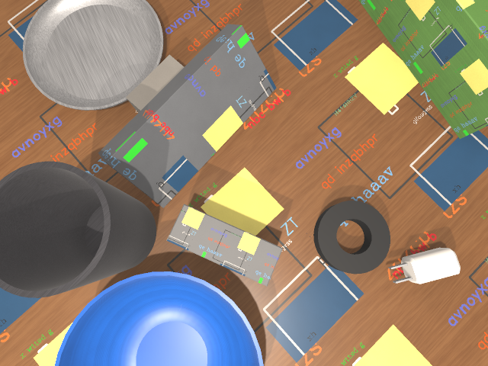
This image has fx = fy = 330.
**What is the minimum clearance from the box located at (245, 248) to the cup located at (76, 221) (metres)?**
0.020

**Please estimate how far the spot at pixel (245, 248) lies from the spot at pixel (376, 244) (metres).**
0.123

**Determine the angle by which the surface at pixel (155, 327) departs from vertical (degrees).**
87

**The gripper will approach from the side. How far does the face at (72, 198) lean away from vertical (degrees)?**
2

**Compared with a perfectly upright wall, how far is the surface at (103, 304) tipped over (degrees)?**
21

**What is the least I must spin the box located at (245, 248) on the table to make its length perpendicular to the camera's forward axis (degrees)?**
24

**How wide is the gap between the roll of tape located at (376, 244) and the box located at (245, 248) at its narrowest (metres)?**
0.036

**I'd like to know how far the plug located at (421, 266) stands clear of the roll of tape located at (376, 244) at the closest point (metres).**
0.010

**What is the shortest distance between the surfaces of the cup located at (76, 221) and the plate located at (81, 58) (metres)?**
0.085

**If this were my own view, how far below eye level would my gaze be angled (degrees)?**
80

